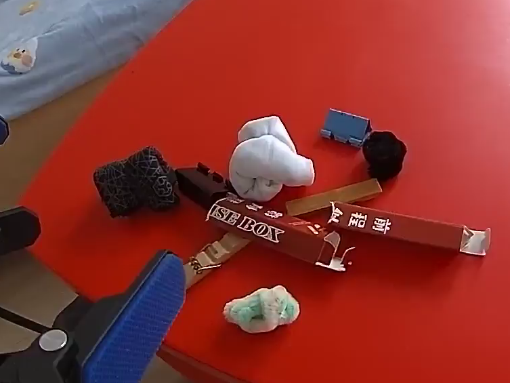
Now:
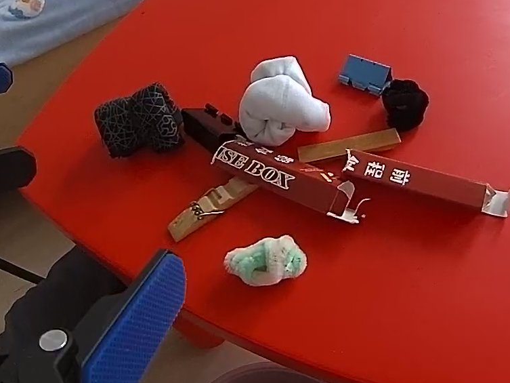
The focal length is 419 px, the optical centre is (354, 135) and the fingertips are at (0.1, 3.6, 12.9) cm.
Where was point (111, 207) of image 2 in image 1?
[115, 263]
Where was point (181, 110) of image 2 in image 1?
[174, 171]
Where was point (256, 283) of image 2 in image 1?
[254, 330]
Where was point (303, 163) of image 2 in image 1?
[291, 217]
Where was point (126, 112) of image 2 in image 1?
[124, 175]
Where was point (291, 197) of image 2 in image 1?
[282, 250]
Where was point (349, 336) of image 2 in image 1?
[341, 372]
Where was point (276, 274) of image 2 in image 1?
[272, 321]
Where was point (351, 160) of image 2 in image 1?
[335, 212]
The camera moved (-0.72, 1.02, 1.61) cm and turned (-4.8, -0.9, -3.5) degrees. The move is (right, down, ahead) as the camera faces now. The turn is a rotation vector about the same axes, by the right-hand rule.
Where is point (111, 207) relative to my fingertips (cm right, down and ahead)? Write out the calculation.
Match in image 1: (115, 263)
Lens distortion: too large to triangulate
Estimated depth ≈ 22.5 cm
Right of the camera ≈ -15.1 cm
Down from the camera ≈ 4.4 cm
From the fingertips = (right, down, depth) - fingertips = (-15.1, 4.4, 22.5) - (0.1, 3.6, 12.9) = (-15.2, 0.8, 9.6) cm
Between the fingers? no
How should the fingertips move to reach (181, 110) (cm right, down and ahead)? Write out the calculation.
Match in image 1: (174, 171)
Lens distortion: too large to triangulate
Estimated depth ≈ 25.3 cm
Right of the camera ≈ -11.2 cm
Down from the camera ≈ -1.6 cm
From the fingertips = (right, down, depth) - fingertips = (-11.2, -1.6, 25.3) - (0.1, 3.6, 12.9) = (-11.3, -5.2, 12.4) cm
Between the fingers? no
